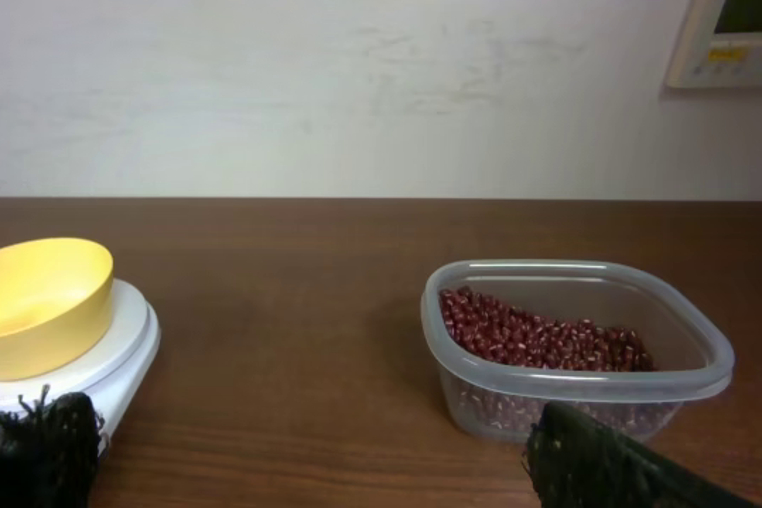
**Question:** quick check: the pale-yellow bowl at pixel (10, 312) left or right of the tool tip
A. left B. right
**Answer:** A.

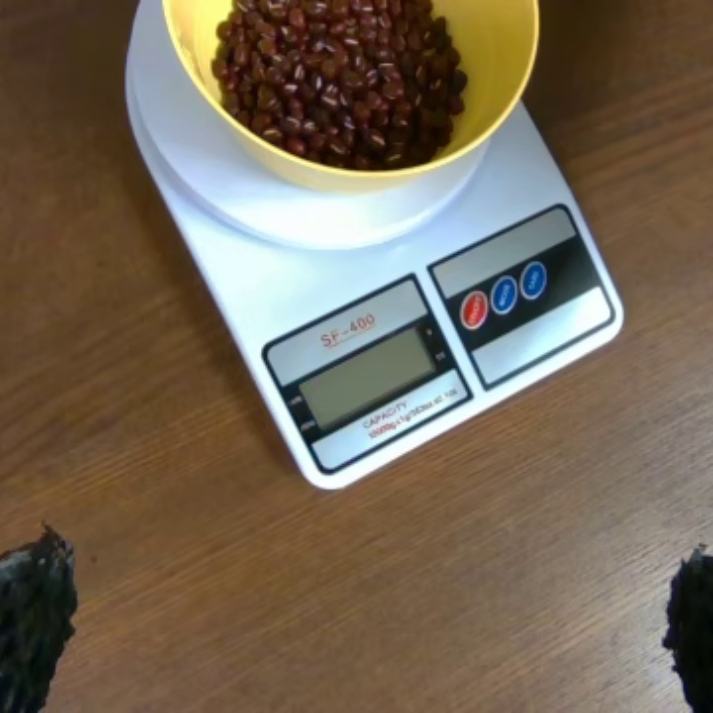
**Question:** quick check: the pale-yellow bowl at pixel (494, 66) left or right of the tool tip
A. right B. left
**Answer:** A.

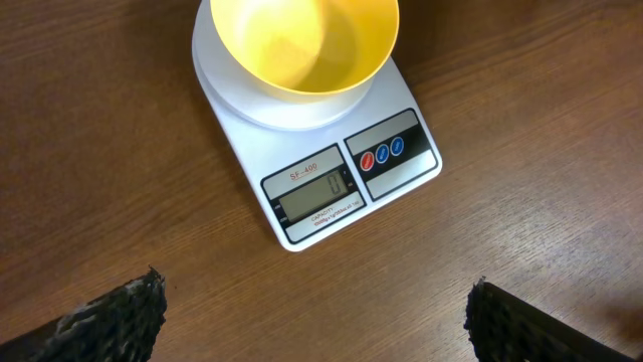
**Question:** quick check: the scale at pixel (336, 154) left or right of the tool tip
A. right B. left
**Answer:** A.

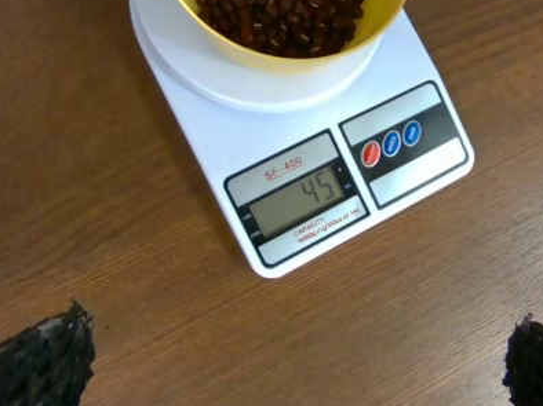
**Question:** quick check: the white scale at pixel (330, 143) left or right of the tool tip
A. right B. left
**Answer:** A.

